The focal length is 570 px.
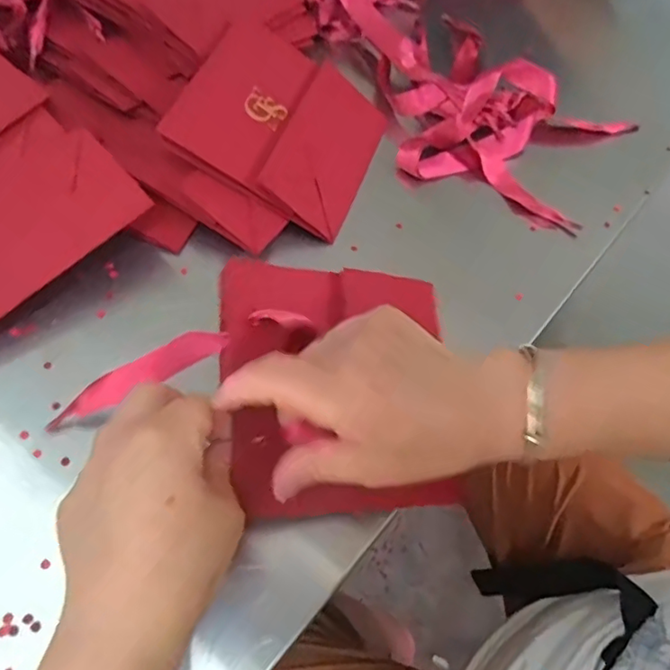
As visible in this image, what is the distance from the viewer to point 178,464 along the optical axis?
23.6 cm

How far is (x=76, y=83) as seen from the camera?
1.439ft

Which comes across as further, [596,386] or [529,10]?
[529,10]

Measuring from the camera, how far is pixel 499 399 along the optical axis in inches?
10.38

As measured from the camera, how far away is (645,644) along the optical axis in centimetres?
29.0

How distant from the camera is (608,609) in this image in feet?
1.137

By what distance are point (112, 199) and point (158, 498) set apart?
219 millimetres

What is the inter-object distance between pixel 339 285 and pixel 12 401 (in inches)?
8.20

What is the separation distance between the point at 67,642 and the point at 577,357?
0.256m

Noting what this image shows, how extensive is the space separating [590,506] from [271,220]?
0.350 meters

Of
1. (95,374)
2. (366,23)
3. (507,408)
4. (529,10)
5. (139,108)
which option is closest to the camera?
(507,408)

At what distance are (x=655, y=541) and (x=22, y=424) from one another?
0.471 metres

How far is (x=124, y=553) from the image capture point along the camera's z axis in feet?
0.712

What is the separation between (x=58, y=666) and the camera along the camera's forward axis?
0.655 ft

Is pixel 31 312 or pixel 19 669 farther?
pixel 31 312

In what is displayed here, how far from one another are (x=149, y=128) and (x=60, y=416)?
0.217m

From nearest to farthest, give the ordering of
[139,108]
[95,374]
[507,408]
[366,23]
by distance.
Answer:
[507,408]
[95,374]
[139,108]
[366,23]

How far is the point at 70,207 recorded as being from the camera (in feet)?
1.180

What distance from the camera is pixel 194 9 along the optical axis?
448 millimetres

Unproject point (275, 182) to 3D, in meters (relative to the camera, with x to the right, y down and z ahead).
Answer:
(-0.042, -0.106, 0.398)

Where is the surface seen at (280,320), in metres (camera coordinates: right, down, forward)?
(-0.030, -0.008, 0.314)

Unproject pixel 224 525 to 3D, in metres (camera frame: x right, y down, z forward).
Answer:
(-0.046, 0.080, 0.239)
